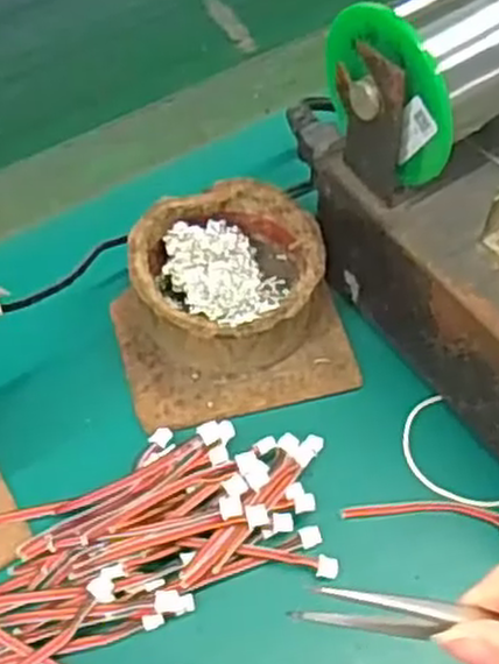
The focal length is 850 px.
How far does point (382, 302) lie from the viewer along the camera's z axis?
38.3 centimetres

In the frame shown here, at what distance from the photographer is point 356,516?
351 mm

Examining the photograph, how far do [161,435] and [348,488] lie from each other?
0.083 m

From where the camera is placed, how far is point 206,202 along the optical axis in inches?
15.86

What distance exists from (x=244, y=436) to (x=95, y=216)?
5.84 inches

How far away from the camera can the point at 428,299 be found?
0.347m

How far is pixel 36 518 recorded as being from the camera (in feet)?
1.138

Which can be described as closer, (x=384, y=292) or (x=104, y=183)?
(x=384, y=292)

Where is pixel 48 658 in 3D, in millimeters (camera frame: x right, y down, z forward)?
(-75, 122, 313)

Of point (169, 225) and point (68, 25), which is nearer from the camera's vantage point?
point (169, 225)

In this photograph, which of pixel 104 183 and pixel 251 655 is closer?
pixel 251 655

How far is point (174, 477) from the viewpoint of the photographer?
0.348m

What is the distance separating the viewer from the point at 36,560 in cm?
33.5

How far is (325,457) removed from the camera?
0.366 m

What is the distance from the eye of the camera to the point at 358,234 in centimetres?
37.2

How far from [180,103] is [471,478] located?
0.265 metres

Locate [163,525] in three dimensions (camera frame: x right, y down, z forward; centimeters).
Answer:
(-3.4, 7.7, 33.4)

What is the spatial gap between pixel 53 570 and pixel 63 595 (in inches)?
0.43

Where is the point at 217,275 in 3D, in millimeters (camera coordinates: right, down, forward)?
(-15, -26, 407)

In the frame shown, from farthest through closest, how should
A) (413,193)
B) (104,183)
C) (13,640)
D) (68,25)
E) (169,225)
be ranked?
(68,25)
(104,183)
(169,225)
(413,193)
(13,640)

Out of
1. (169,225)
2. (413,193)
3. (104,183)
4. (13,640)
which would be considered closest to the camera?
(13,640)

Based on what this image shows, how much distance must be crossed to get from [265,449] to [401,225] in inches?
4.25
